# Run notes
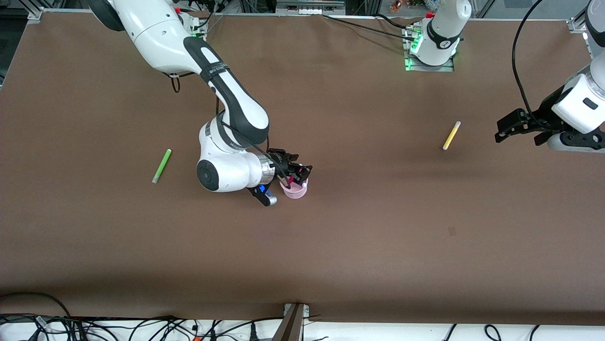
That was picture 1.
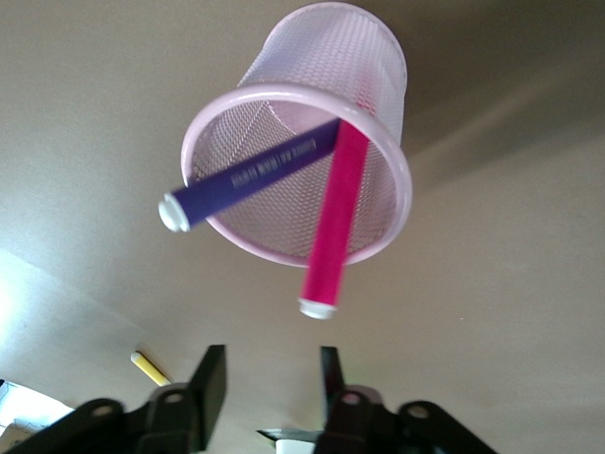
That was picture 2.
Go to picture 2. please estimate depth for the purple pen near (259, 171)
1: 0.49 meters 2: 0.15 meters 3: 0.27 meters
2
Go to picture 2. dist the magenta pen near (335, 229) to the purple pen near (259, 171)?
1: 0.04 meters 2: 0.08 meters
1
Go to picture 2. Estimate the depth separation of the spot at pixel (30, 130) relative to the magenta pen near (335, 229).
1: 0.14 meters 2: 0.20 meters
1
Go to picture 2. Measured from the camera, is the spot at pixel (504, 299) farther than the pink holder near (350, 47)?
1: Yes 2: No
1
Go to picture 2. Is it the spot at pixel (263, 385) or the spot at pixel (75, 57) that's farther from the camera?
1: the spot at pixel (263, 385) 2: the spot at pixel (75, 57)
1
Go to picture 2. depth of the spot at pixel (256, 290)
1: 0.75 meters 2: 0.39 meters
2
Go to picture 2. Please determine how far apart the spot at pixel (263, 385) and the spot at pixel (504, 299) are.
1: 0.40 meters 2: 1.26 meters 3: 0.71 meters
1
